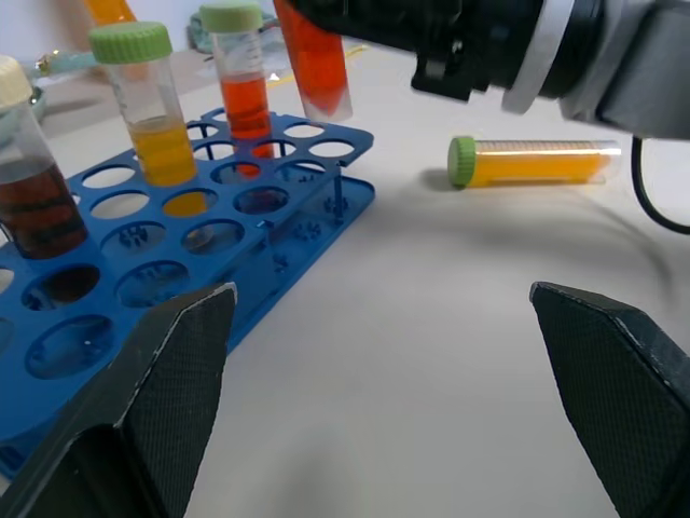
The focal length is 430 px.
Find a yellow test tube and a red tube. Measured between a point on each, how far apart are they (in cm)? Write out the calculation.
Yellow test tube: pixel (534, 162), depth ~ 30.0 cm
Red tube: pixel (243, 97), depth ~ 27.4 cm
Gap across the image ~ 20.3 cm
Depth gap = 30.0 - 27.4 = 2.6 cm
Distance = sqrt(gap across the image**2 + depth gap**2) = sqrt(20.3**2 + 2.6**2) = 20.5 cm
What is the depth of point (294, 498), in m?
0.142
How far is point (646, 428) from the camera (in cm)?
6.4
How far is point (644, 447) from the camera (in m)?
0.064
